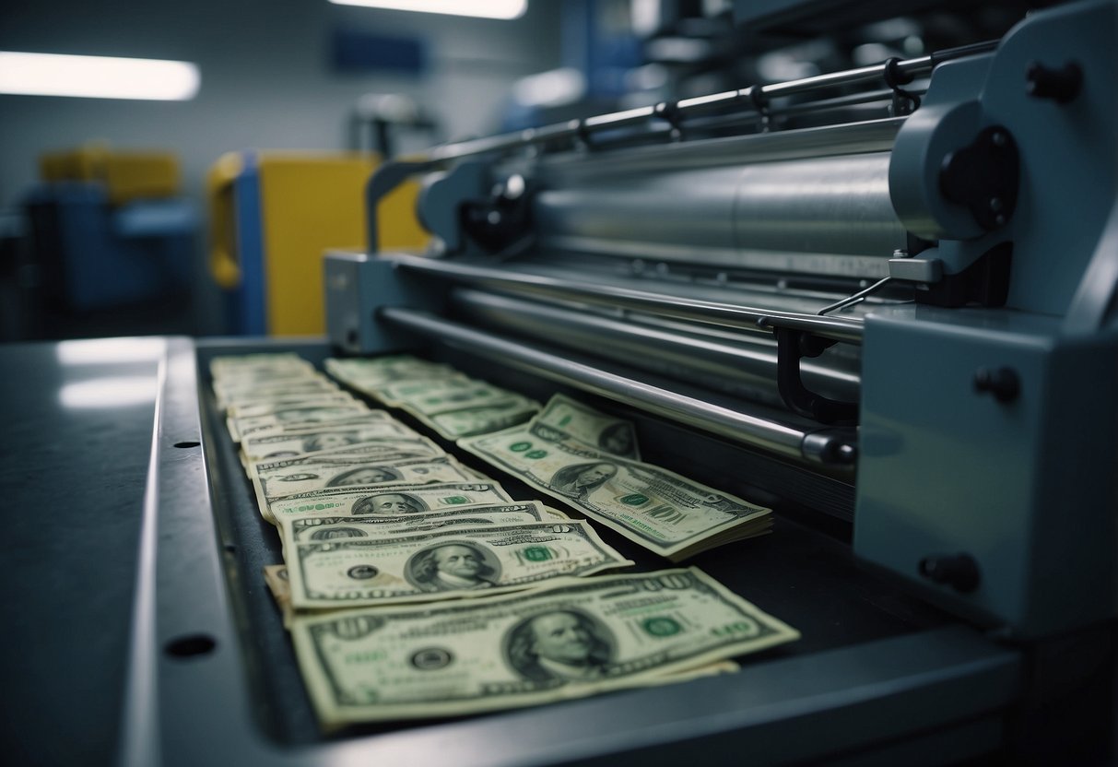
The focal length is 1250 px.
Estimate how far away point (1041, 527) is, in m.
0.373
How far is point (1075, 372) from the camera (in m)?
0.369
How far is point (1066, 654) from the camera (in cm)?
39.2
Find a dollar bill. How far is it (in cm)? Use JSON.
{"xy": [524, 644], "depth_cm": 40.6}
